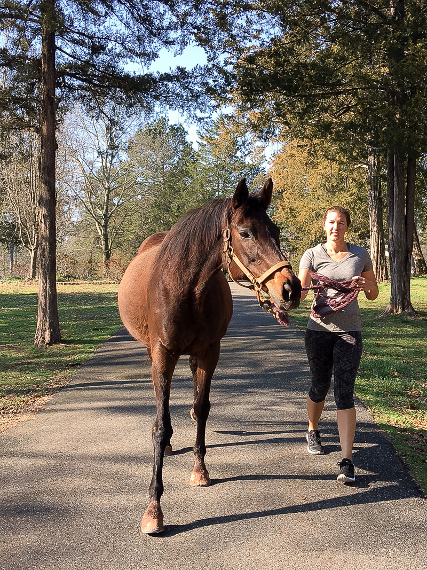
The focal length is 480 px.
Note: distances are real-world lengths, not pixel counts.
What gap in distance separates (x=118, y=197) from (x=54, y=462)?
118 feet

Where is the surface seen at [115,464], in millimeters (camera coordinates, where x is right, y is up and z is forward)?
(-830, -1519, 4039)

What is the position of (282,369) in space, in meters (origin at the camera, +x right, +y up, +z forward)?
(1.11, -1.36, 7.67)

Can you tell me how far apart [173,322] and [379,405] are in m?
3.51

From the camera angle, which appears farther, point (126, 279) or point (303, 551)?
point (126, 279)

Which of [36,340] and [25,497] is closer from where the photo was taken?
[25,497]

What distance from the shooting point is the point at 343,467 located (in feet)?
12.2

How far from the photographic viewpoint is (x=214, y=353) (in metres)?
3.79

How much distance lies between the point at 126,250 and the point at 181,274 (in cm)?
4068

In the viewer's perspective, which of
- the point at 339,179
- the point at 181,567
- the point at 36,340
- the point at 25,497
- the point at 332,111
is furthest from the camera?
the point at 339,179

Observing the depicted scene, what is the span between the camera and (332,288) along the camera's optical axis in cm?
394

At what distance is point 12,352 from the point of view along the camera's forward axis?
29.7 feet

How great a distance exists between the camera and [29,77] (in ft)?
31.1

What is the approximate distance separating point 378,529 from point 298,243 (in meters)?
35.3

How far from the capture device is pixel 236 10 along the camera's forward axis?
37.1 feet

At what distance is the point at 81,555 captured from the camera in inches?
109

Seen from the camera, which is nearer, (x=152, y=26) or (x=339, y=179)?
(x=152, y=26)

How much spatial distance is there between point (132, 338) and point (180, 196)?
1343 inches

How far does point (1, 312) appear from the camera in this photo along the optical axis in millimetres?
14984

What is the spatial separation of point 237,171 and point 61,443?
136 ft

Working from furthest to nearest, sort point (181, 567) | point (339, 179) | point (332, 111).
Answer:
point (339, 179)
point (332, 111)
point (181, 567)

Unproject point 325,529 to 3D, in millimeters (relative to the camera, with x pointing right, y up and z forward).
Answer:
(715, -1556, 3035)

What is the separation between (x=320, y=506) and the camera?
11.0 ft
